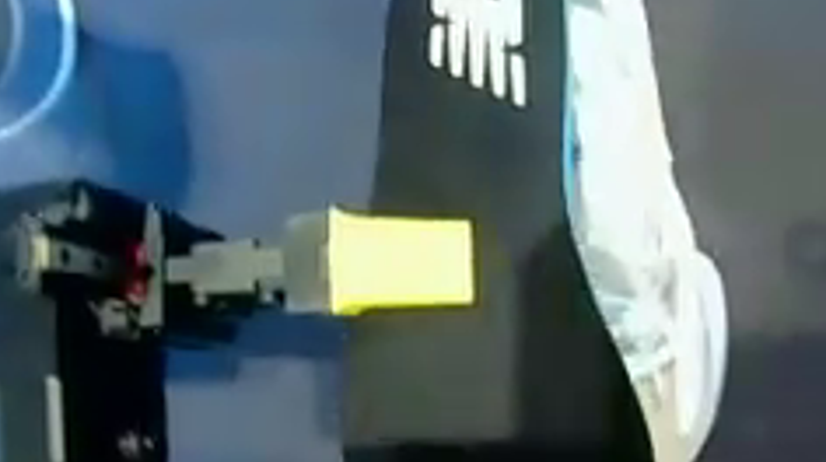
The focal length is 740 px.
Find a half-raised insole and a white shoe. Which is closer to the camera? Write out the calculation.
Half-raised insole: at (491, 428), depth ≈ 20.4 cm
White shoe: at (656, 288), depth ≈ 29.8 cm
Depths: 20.4 < 29.8
Closer: half-raised insole
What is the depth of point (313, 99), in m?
0.471
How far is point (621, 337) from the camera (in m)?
0.308
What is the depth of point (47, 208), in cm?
18.1
